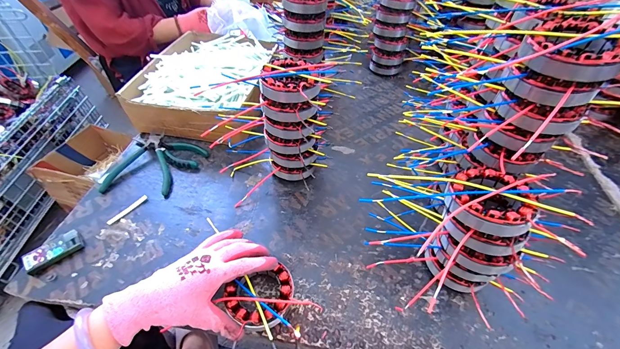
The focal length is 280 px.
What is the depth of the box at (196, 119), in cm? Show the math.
Edges: (125, 114), (218, 36)
True span across the line of sight ≈ 27.7 cm
Span in pixels = √((218 − 125)² + (114 − 36)²) = 121 px
Depth = focal length × true span ÷ span in pixels = 280 × 27.7 ÷ 121 = 64.1 cm
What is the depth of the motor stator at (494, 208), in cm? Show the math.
Edges: (445, 206), (534, 206)
True span across the line of sight ≈ 9.7 cm
Span in pixels = 534 − 445 = 89 px
Depth = focal length × true span ÷ span in pixels = 280 × 9.7 ÷ 89 = 30.5 cm
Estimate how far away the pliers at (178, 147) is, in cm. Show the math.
Edges: (139, 135), (208, 157)
True span across the line of sight ≈ 14.1 cm
Span in pixels = √((208 − 139)² + (157 − 135)²) = 72 px
Depth = focal length × true span ÷ span in pixels = 280 × 14.1 ÷ 72 = 54.8 cm
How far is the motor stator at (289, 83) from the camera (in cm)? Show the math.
Edges: (259, 86), (320, 86)
True span across the line of sight ≈ 8.7 cm
Span in pixels = 320 − 259 = 61 px
Depth = focal length × true span ÷ span in pixels = 280 × 8.7 ÷ 61 = 39.9 cm
